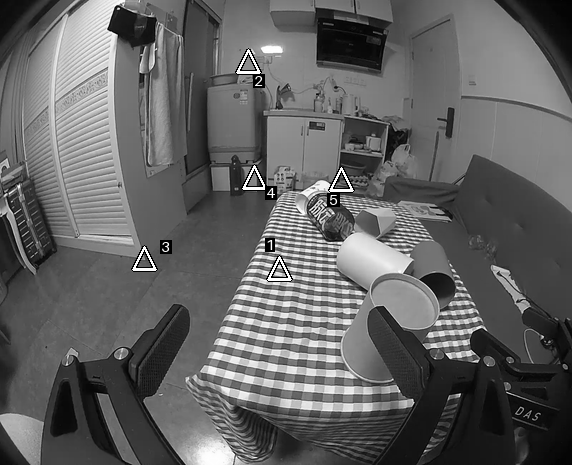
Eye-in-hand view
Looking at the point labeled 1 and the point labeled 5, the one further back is the point labeled 5.
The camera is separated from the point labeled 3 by 45.6 inches.
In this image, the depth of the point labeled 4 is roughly 81.6 inches.
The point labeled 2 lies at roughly 72.0 inches from the camera.
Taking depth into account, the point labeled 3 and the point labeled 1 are 45.3 inches apart.
